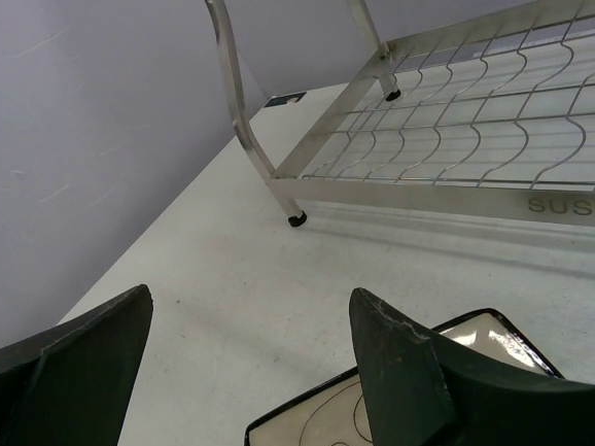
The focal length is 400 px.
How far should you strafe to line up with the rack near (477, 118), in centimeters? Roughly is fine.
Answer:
Probably 25 cm to the right.
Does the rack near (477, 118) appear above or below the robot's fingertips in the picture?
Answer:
In the picture, the rack near (477, 118) is above the robot's fingertips.
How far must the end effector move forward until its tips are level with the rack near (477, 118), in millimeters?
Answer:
Looks like 328 mm.
